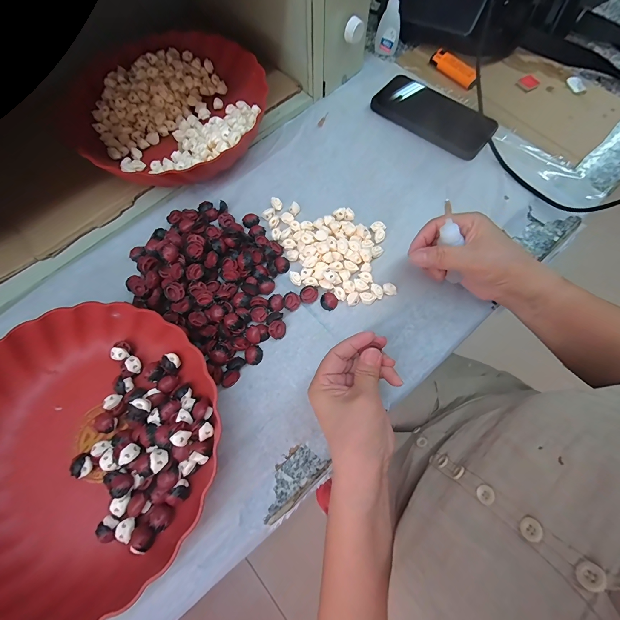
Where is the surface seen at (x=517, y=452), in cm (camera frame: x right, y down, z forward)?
(14.6, 10.0, 20.7)

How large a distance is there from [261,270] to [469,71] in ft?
1.410

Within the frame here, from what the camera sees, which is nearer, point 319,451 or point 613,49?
point 319,451

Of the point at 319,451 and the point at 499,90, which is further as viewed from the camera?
the point at 499,90

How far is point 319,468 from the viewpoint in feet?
0.909

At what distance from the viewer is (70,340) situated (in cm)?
29.7

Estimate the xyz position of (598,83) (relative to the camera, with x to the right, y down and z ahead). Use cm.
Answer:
(43.2, -33.9, 44.1)

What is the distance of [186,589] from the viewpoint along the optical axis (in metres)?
0.244

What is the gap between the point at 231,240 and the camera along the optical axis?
12.95 inches

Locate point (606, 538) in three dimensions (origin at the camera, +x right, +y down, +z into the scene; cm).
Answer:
(15.2, 11.7, 15.1)

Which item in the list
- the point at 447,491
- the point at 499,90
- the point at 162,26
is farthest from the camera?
the point at 162,26

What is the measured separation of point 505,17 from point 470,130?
8.59 inches

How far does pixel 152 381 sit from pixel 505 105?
23.22 inches

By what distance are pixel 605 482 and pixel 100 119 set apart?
60.8cm

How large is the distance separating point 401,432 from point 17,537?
402 millimetres

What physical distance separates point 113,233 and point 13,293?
0.413ft

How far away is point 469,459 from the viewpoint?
23.8 cm

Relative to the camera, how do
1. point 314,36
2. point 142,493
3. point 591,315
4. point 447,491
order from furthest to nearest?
point 314,36, point 591,315, point 142,493, point 447,491

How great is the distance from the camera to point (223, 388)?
296 millimetres

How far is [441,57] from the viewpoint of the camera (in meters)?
0.451

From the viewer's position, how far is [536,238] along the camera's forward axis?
1.169 feet

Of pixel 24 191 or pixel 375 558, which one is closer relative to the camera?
pixel 375 558

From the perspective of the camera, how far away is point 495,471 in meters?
0.209
